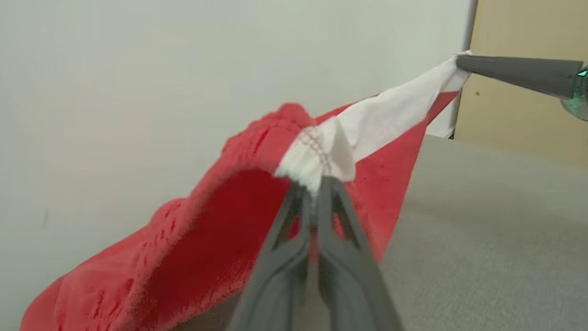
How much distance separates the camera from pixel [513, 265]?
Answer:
342 mm
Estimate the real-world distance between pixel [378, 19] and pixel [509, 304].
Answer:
645 mm
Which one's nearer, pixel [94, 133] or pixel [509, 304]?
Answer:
pixel [509, 304]
